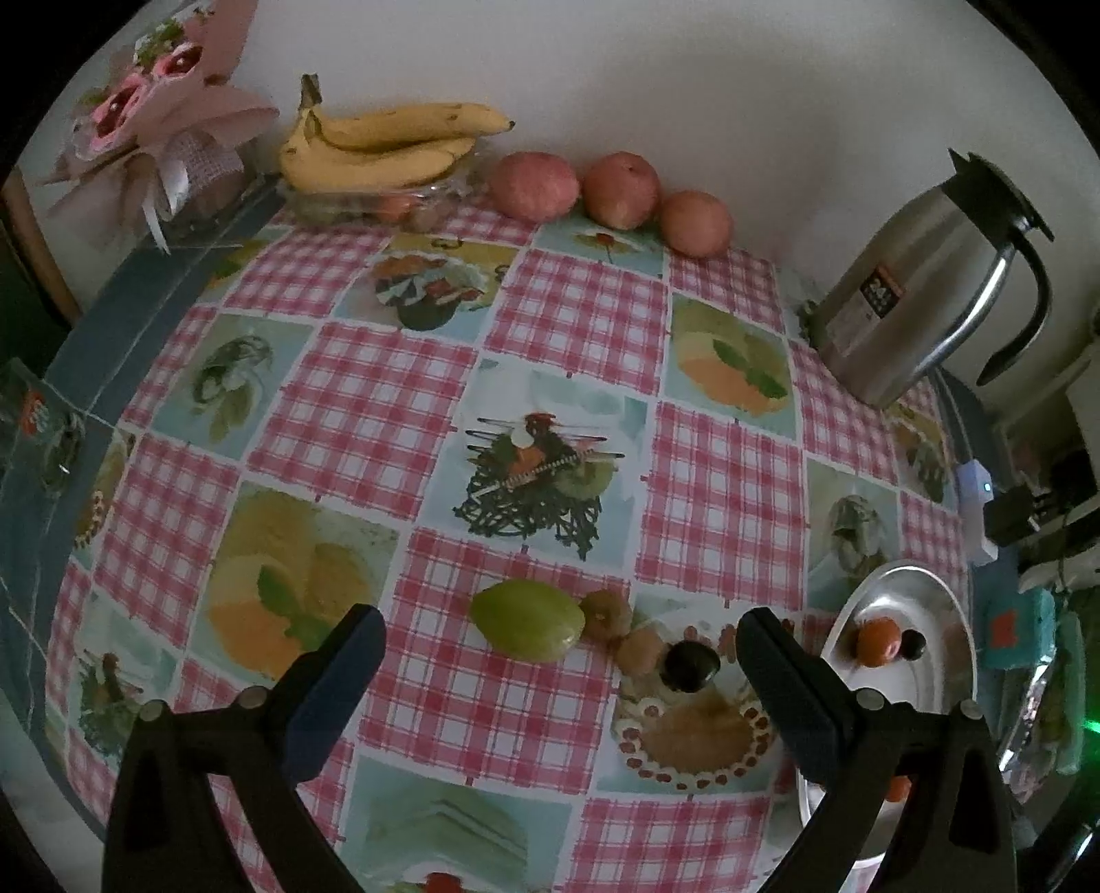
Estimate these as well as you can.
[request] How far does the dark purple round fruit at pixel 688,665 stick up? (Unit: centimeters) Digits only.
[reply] 2.1
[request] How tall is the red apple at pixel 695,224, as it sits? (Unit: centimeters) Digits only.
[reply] 5.5
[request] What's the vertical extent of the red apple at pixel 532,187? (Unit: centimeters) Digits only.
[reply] 5.7
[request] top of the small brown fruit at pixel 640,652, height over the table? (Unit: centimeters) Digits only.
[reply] 1.8
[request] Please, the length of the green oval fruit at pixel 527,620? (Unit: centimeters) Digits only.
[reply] 5.2
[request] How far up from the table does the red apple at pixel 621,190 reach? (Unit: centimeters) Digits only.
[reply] 6.4
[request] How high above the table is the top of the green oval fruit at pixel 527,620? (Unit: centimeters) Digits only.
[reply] 3.1
